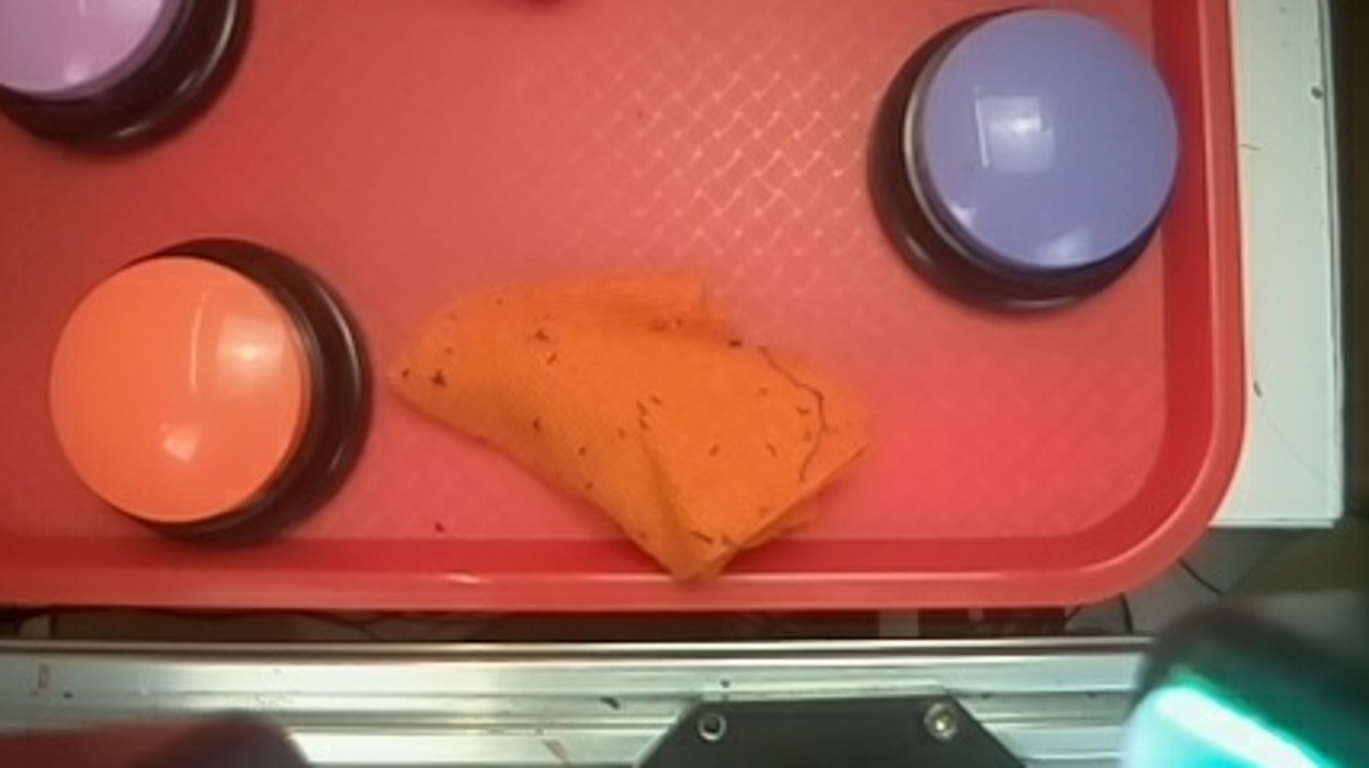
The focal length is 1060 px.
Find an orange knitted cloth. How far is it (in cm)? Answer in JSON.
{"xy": [641, 414], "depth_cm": 27.2}
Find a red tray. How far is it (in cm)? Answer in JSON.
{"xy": [567, 548], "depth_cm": 30.3}
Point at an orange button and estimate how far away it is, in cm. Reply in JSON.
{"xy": [177, 388], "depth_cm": 27.1}
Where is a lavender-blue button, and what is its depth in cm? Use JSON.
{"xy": [1044, 145], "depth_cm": 28.3}
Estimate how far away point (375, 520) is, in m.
0.306
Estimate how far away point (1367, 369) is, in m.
0.328
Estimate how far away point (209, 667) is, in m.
0.298
